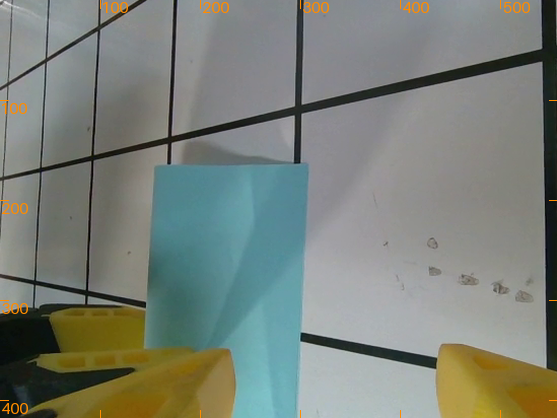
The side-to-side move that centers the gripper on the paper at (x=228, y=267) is 5.0 cm left.
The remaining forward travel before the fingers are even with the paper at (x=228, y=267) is 10.0 cm.
